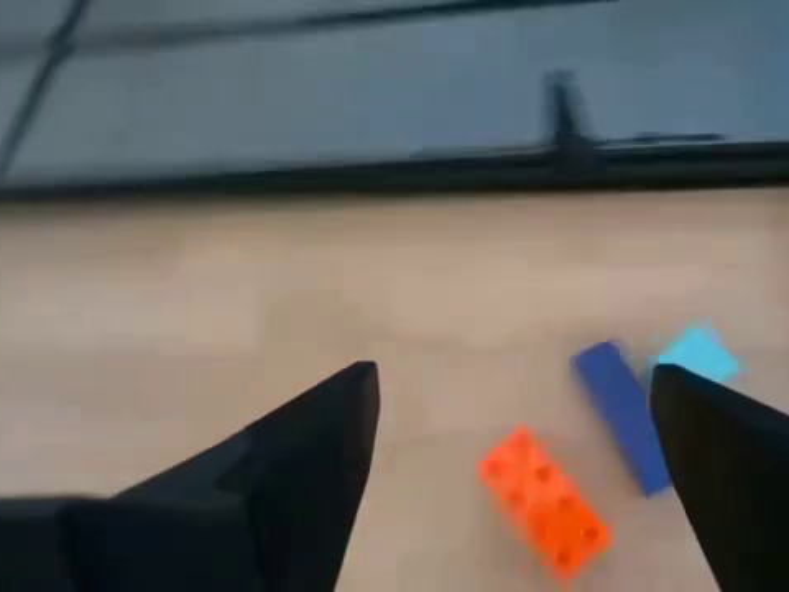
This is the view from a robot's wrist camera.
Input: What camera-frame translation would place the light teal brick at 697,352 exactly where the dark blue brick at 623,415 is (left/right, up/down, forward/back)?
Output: 39 millimetres left, then 29 millimetres down, then 8 millimetres back
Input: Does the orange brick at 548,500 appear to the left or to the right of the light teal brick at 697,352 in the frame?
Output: Left
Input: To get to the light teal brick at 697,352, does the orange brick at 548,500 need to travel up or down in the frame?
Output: Up
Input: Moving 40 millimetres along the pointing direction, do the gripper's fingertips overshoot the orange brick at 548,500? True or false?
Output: False
